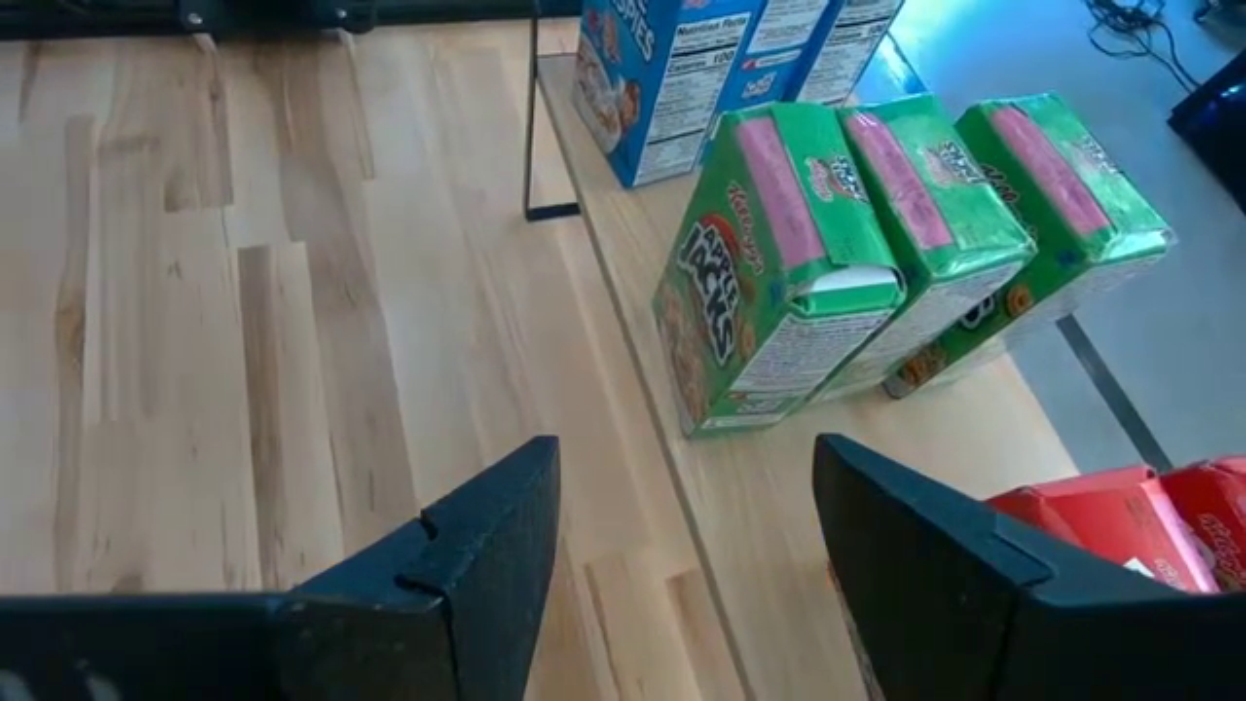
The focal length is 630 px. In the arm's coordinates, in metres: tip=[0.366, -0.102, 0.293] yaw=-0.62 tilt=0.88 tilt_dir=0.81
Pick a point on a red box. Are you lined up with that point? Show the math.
Red box: pixel (1204, 487)
Going straight down, the gripper lands at: (564, 629)
Gap right in the picture ≈ 0.159 m
Gap up in the picture ≈ 0.015 m
Picture right, in the arm's axes = (cos(yaw), sin(yaw)) = (cos(-0.62), sin(-0.62)) = (0.814, -0.581)
Picture up, in the arm's axes = (-sin(yaw), cos(yaw)) = (0.581, 0.814)
Move = gap right × picture right + gap up × picture up = 0.159 × (0.814, -0.581) + 0.015 × (0.581, 0.814) = (0.138, -0.080) m
Target = tip + move = (0.366, -0.102) + (0.138, -0.080) = (0.504, -0.182) m
Length of the move = √(0.138² + (-0.080)²) = 0.160 m
Lined up (within 0.02 m)? 0.160 ≥ 0.02, so no
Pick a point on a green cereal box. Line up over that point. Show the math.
Green cereal box: pixel (781, 289)
Going straight down, the gripper lands at: (564, 629)
Gap right in the picture ≈ 0.038 m
Gap up in the picture ≈ 0.065 m
Picture right, in the arm's axes = (cos(yaw), sin(yaw)) = (cos(-0.62), sin(-0.62)) = (0.814, -0.581)
Picture up, in the arm's axes = (-sin(yaw), cos(yaw)) = (0.581, 0.814)
Move = gap right × picture right + gap up × picture up = 0.038 × (0.814, -0.581) + 0.065 × (0.581, 0.814) = (0.069, 0.031) m
Target = tip + move = (0.366, -0.102) + (0.069, 0.031) = (0.435, -0.071) m
Length of the move = √(0.069² + 0.031²) = 0.076 m
Lined up to begin with (within 0.02 m)? 0.076 ≥ 0.02, so no
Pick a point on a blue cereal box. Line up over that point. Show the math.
Blue cereal box: pixel (659, 47)
Going straight down, the gripper lands at: (564, 629)
Gap right in the picture ≈ 0.010 m
Gap up in the picture ≈ 0.200 m
Picture right, in the arm's axes = (cos(yaw), sin(yaw)) = (cos(-0.62), sin(-0.62)) = (0.814, -0.581)
Picture up, in the arm's axes = (-sin(yaw), cos(yaw)) = (0.581, 0.814)
Move = gap right × picture right + gap up × picture up = 0.010 × (0.814, -0.581) + 0.200 × (0.581, 0.814) = (0.124, 0.157) m
Target = tip + move = (0.366, -0.102) + (0.124, 0.157) = (0.490, 0.055) m
Length of the move = √(0.124² + 0.157²) = 0.200 m
Lined up to begin with (within 0.02 m)? 0.200 ≥ 0.02, so no
